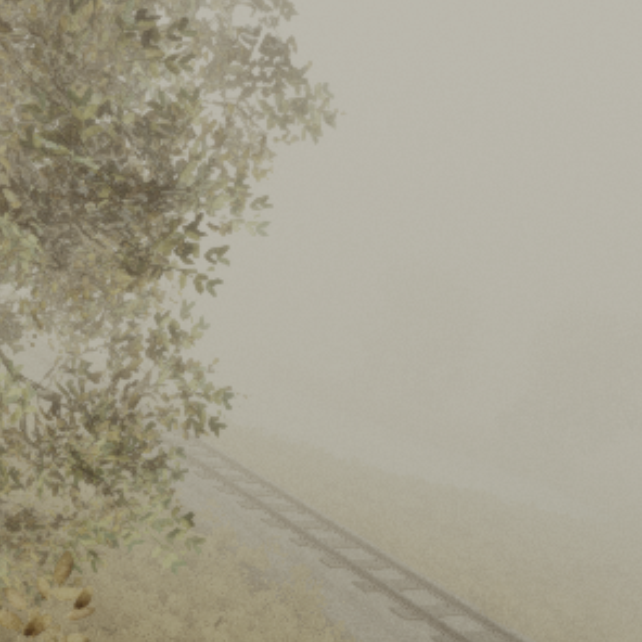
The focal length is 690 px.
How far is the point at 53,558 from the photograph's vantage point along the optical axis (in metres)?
7.65

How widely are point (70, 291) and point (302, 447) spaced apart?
2352 cm

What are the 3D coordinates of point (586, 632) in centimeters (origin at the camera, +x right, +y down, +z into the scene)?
(606, 729, 1642)

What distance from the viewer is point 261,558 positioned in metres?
13.4

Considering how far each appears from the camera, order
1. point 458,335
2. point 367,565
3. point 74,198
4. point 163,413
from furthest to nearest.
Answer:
point 458,335, point 367,565, point 163,413, point 74,198

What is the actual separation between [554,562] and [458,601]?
10.7m

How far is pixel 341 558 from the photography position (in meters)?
14.7

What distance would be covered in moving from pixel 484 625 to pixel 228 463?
28.9 feet

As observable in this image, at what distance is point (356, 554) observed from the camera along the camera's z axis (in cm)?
1585

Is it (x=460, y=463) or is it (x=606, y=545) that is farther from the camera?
(x=460, y=463)

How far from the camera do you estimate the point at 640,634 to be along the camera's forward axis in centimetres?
1812

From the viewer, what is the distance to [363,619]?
12.5 metres

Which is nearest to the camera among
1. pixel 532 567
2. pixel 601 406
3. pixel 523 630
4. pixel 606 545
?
pixel 523 630

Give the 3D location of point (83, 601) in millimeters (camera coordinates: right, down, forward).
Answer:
(-1263, 1503, 3378)

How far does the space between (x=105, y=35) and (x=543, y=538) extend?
25.1 meters

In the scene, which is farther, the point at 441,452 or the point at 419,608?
the point at 441,452

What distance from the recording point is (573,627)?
1686cm

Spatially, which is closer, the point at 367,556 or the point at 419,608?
the point at 419,608
